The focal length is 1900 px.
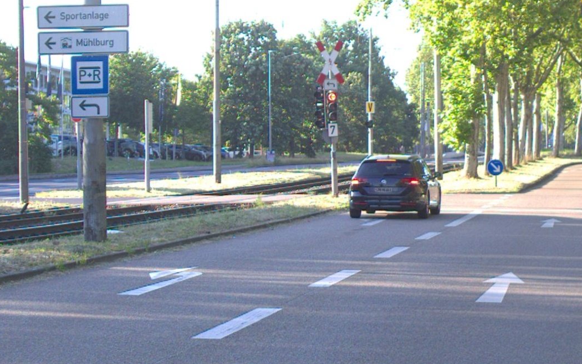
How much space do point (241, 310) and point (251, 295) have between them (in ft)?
6.35

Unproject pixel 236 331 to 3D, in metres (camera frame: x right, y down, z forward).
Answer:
(-0.45, 1.24, 15.89)

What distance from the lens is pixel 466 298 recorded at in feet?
64.5

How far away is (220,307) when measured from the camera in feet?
60.2

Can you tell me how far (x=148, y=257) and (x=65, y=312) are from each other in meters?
8.58

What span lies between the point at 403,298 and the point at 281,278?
10.9 ft

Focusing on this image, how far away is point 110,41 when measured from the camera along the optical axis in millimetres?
28324

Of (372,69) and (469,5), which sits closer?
(372,69)

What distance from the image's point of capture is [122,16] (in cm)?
2830

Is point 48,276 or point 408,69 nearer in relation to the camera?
point 48,276

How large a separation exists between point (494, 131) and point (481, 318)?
62.1 m

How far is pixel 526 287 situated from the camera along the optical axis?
21.1 m

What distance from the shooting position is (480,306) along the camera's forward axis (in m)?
18.8

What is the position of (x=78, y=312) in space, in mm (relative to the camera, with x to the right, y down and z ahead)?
(-1970, 1202, 17635)

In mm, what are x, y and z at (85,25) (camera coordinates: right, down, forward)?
(-3078, -2323, 28394)

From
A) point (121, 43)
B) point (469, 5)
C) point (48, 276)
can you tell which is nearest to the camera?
point (48, 276)

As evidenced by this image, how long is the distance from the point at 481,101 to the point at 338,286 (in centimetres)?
5856

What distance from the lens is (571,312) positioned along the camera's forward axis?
18.1 m

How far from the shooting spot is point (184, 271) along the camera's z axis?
76.9 feet

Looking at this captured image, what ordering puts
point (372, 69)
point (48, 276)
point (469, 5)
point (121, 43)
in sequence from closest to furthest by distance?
point (48, 276) → point (121, 43) → point (372, 69) → point (469, 5)

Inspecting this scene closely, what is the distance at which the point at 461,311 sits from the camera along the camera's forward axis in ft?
59.7

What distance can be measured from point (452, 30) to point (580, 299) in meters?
60.8
